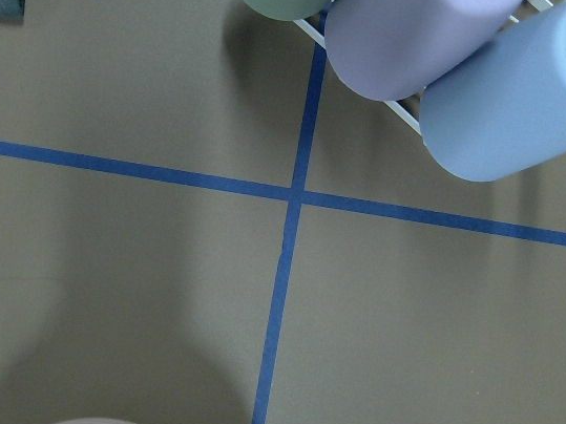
Which is nearest the camera out of the spot at pixel (542,133) and the spot at pixel (216,213)?
A) the spot at pixel (542,133)
B) the spot at pixel (216,213)
Answer:
A
From where this photo was taken, how far away is the spot at pixel (224,196)?
A) 132.7 cm
B) 69.1 cm
C) 36.0 cm
Answer:
C
Give me the direct distance from the spot at pixel (216,213) to the spot at pixel (255,380).
A) 13.0 cm
B) 23.4 cm
Answer:
A
depth of the spot at pixel (90,285)
A) 16.0 cm
B) 35.7 cm
C) 10.7 cm
D) 23.9 cm
Answer:
B
I want to know how far the spot at pixel (148,79) is from the camera.
A) 17.0 cm
B) 73.7 cm
C) 153.2 cm
D) 35.4 cm
Answer:
D
Estimate how far the spot at pixel (224,196) lies from the spot at pixel (148,79) in the physical scene.
A) 10.2 cm
B) 6.6 cm
Answer:
A
